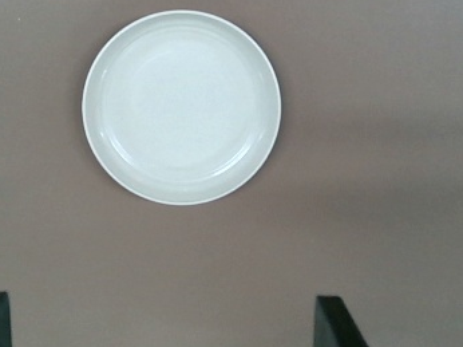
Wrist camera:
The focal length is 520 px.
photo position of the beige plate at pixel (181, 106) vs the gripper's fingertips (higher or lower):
Higher.
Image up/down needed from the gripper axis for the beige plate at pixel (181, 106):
Up.
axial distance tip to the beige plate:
380 mm.
